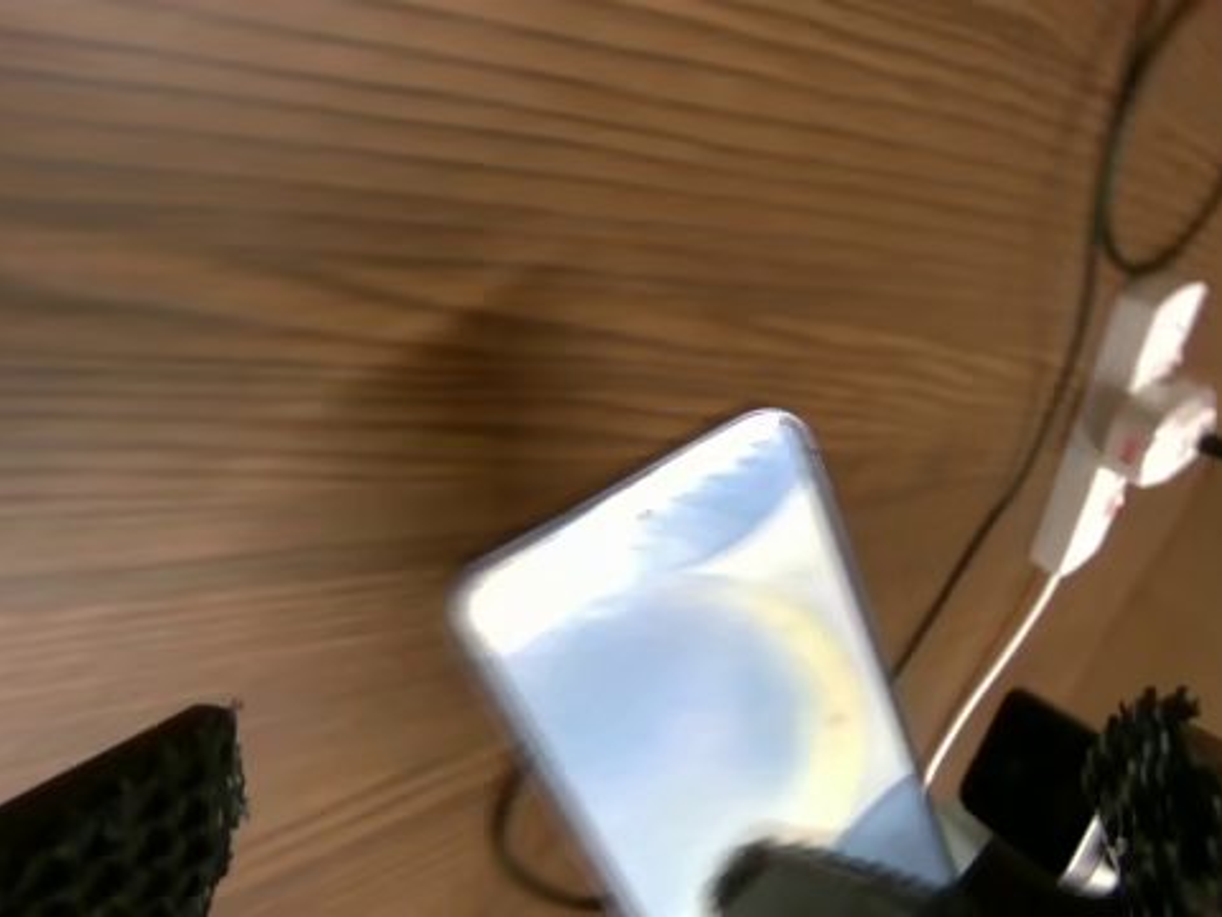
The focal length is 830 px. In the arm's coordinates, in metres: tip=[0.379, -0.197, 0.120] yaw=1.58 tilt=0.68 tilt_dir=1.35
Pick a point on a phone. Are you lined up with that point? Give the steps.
Phone: at (660, 622)
Spot straight below the gripper: (277, 346)
Gap right in the picture ≈ 0.036 m
Gap up in the picture ≈ -0.033 m
Picture right, in the arm's axes = (cos(yaw), sin(yaw)) = (cos(1.58), sin(1.58)) = (-0.009, 1.000)
Picture up, in the arm's axes = (-sin(yaw), cos(yaw)) = (-1.000, -0.009)
Move = gap right × picture right + gap up × picture up = 0.036 × (-0.009, 1.000) + (-0.033) × (-1.000, -0.009) = (0.033, 0.036) m
Target = tip + move = (0.379, -0.197) + (0.033, 0.036) = (0.412, -0.161) m
Distance to move = √(0.033² + 0.036²) = 0.049 m
Lined up (within 0.02 m)? 0.049 ≥ 0.02, so no
